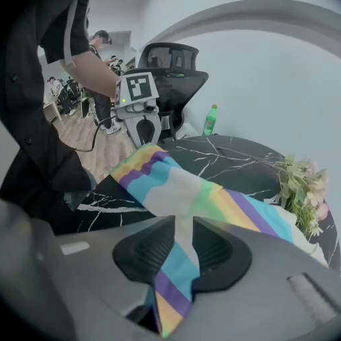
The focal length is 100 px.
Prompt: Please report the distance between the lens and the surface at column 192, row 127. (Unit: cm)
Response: 113.4

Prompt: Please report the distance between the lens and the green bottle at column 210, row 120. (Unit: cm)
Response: 50.9

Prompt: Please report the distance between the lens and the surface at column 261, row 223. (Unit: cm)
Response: 11.2

